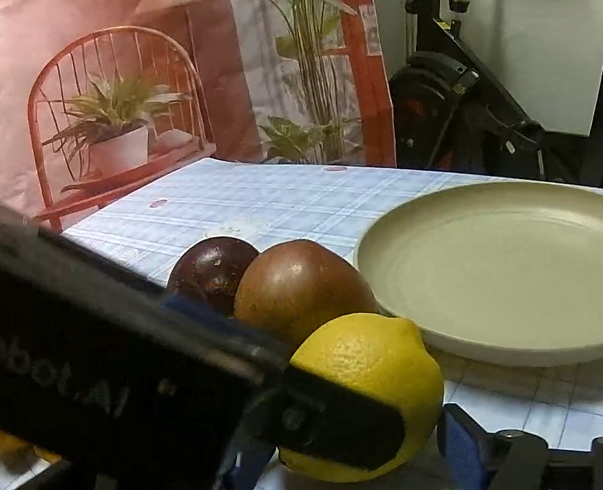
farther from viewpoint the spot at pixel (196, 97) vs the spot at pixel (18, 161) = spot at pixel (196, 97)
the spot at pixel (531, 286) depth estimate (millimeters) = 222
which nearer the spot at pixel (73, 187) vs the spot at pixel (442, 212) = spot at pixel (442, 212)
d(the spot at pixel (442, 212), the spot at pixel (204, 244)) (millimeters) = 169
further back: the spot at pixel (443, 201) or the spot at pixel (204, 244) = spot at pixel (443, 201)
